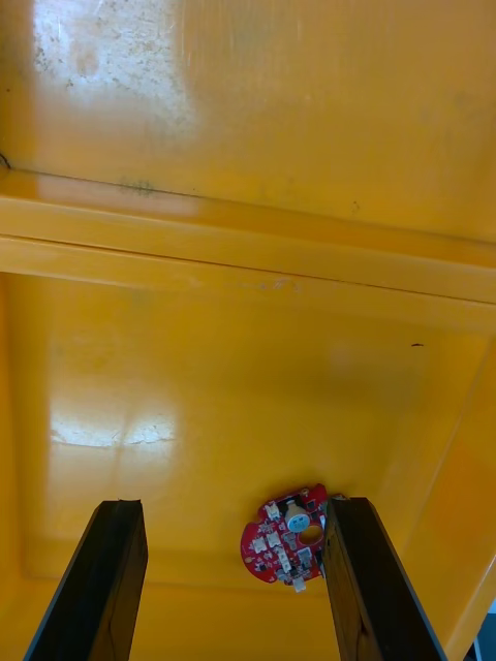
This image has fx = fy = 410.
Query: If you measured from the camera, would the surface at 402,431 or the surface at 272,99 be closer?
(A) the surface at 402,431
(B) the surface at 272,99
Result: B
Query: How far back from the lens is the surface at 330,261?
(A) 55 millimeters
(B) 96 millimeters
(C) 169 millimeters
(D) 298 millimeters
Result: C
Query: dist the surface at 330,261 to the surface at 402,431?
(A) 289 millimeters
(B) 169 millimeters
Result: B
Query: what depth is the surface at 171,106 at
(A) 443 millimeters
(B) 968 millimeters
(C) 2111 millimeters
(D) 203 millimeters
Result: D
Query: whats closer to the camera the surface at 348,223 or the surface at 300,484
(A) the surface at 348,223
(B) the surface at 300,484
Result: A
